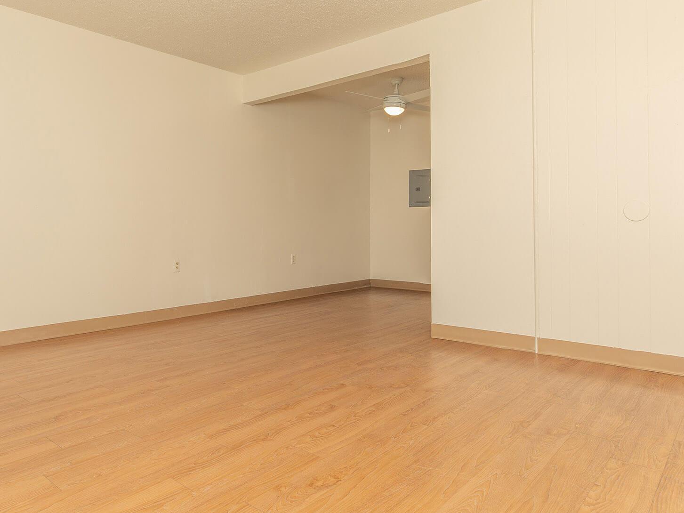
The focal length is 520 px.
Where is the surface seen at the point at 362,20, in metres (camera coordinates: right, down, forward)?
(0.16, -2.05, 4.46)

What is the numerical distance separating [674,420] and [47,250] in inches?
173

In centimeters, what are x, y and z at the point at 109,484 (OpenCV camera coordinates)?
(-83, 81, 182)

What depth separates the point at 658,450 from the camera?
2.36 metres

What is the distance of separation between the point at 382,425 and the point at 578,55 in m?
2.95

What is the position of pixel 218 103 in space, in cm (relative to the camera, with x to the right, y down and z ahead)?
(-142, -176, 573)

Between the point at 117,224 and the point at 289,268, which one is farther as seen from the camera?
the point at 289,268

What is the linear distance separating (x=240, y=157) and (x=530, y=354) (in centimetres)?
372

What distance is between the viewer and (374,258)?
822 centimetres

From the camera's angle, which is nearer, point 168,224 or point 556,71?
point 556,71

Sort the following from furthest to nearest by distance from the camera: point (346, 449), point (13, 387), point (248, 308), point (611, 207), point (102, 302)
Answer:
point (248, 308), point (102, 302), point (611, 207), point (13, 387), point (346, 449)

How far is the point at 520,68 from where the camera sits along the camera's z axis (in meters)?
4.08

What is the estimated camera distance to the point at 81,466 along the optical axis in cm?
194

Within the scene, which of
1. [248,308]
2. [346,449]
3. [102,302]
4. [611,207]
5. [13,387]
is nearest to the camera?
[346,449]

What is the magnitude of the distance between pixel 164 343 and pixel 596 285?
10.5ft

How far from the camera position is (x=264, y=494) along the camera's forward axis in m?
1.81

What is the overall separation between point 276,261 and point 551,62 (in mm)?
3818

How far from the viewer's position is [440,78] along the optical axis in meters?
4.46

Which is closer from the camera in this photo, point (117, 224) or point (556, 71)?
point (556, 71)

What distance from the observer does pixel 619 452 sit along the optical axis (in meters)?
2.32

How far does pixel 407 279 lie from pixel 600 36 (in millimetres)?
4670

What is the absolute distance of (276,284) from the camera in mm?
6590

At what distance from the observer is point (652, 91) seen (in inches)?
141
